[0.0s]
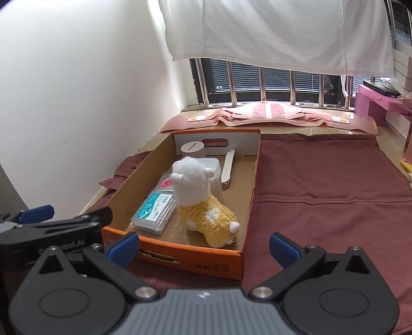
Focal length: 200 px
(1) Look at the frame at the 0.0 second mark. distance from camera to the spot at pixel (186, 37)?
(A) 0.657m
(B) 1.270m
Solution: A
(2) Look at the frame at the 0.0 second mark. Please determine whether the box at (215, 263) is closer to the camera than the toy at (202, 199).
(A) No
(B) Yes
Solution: B
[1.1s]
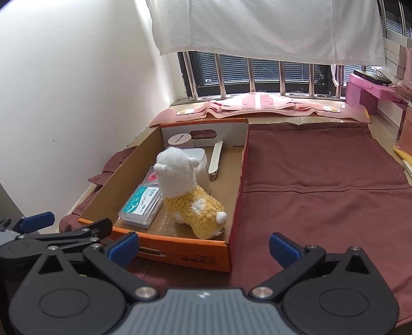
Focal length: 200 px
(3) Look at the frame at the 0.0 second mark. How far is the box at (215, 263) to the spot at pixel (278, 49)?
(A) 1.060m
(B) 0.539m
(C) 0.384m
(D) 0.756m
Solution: D
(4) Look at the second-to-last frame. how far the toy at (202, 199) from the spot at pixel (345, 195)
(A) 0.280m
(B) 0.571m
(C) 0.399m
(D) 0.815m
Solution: A
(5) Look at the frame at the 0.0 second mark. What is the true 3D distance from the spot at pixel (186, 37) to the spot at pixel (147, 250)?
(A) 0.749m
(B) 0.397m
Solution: A
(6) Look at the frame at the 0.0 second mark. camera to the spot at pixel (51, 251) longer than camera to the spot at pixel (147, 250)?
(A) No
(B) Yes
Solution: A
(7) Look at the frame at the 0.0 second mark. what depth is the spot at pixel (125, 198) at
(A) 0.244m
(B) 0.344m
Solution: B
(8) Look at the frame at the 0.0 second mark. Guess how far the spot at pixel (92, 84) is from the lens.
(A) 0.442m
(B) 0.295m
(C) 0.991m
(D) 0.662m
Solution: A
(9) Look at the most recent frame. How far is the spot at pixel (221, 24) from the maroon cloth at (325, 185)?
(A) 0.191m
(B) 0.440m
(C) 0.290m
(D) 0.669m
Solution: D
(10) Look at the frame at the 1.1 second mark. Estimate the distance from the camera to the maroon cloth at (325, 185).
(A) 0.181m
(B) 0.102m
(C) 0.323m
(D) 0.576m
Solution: C
